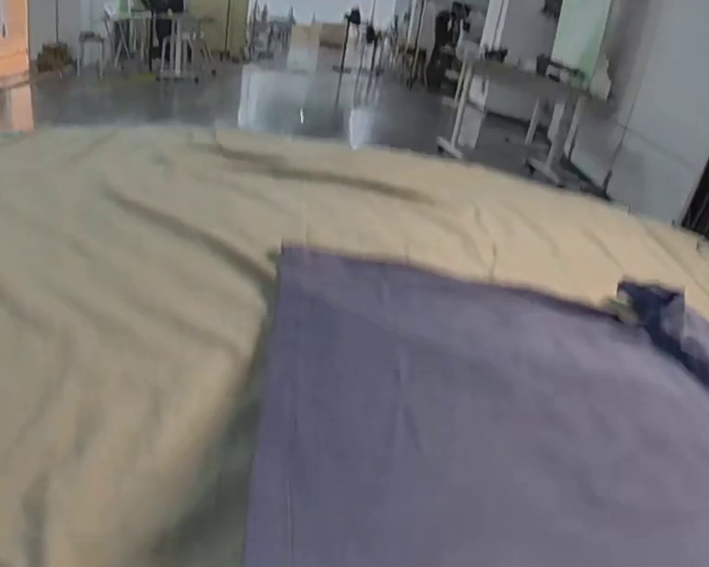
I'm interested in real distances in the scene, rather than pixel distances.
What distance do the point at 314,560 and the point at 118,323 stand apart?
0.247 meters

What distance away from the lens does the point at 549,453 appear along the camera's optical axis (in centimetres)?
31.6

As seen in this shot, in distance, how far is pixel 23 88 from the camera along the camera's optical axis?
4.592 metres

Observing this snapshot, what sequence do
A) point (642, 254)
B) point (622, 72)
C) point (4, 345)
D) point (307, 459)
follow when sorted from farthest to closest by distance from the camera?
point (622, 72) > point (642, 254) > point (4, 345) > point (307, 459)

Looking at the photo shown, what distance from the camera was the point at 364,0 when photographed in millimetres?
6263

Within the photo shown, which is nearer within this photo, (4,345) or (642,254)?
(4,345)

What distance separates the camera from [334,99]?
4.680 m

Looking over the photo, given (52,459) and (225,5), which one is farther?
(225,5)

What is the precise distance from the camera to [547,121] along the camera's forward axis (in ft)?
15.472

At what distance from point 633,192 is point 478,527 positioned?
357.7 centimetres

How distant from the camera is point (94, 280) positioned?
0.409 metres

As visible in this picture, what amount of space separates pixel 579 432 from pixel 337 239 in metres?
0.327

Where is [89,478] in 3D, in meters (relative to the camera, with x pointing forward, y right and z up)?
(0.228, -0.144, -0.101)

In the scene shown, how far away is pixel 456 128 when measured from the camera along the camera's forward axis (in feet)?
12.008

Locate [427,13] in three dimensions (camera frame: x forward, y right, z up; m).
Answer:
(6.271, 1.069, 3.677)

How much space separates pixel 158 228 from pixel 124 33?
641.3cm

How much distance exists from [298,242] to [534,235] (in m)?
0.385

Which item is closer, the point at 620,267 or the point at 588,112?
the point at 620,267

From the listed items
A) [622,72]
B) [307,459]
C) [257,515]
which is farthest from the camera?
[622,72]

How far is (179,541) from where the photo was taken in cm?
21.0

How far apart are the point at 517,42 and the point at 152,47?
4073 mm

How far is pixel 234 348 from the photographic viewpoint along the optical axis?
0.353m

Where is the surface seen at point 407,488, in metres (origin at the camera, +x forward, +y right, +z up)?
(0.260, 0.032, -0.111)
